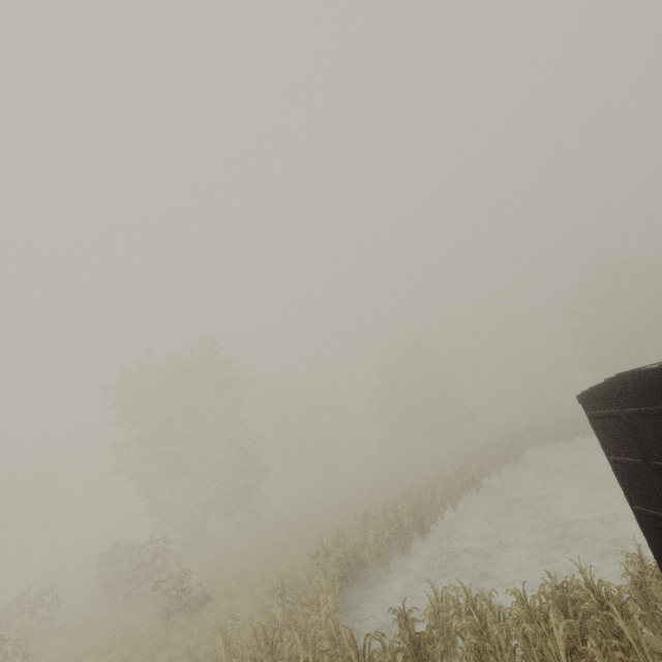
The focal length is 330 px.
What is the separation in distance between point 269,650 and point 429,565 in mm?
8394

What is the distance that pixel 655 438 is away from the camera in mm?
5164

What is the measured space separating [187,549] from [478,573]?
77.2 ft

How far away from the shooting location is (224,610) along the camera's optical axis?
13422mm

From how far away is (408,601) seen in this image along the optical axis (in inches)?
465

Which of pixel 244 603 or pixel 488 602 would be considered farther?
pixel 244 603

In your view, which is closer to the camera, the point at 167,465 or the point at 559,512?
the point at 559,512

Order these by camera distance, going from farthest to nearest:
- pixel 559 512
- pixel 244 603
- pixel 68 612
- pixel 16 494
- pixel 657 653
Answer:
pixel 16 494, pixel 68 612, pixel 559 512, pixel 244 603, pixel 657 653

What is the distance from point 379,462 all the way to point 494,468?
26875mm

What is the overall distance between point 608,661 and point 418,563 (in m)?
10.2

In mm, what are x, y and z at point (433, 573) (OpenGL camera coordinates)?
(4147, -9773, -13336)

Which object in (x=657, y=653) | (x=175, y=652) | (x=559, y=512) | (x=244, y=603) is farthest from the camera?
(x=559, y=512)

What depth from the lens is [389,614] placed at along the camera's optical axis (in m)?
11.3

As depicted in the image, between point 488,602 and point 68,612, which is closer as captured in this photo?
point 488,602

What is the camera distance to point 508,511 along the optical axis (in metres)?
18.1

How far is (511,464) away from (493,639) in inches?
1009

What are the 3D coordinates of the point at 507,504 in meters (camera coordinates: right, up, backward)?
(10.26, -10.08, -19.25)

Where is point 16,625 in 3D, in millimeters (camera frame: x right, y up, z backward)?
(-14340, -13398, -15070)

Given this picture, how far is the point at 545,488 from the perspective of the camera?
2038cm
